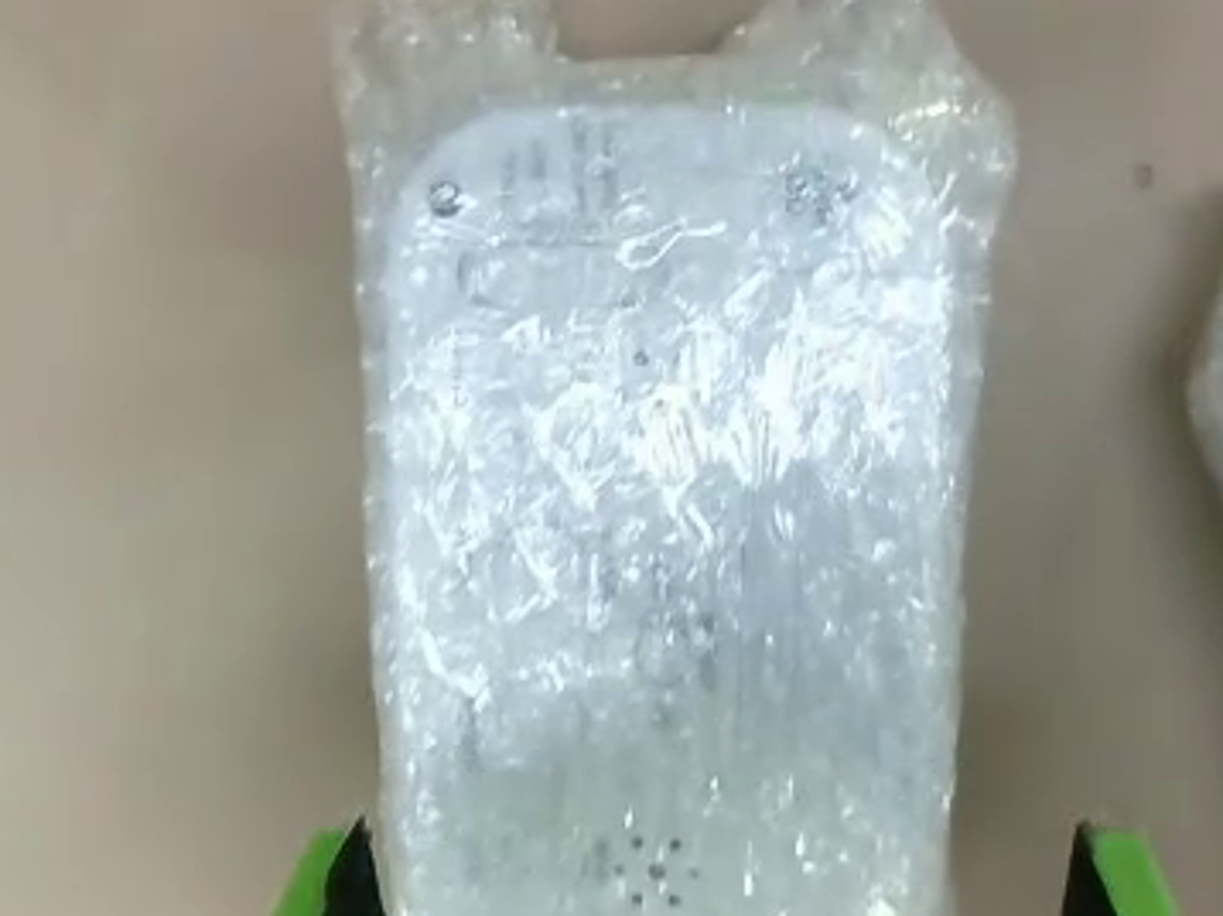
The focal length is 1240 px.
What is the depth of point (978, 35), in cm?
18.5
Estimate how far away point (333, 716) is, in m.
0.218
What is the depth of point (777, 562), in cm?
15.1
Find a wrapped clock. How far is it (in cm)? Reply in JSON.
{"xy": [667, 579], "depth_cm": 15.2}
